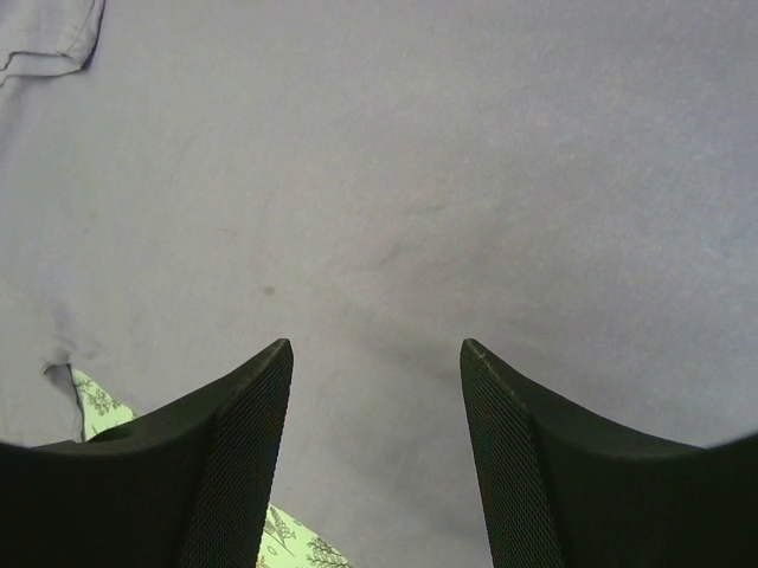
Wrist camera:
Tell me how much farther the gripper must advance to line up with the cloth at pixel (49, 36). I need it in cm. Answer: 23.9 centimeters
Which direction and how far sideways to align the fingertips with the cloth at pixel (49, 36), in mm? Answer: Left: 216 millimeters
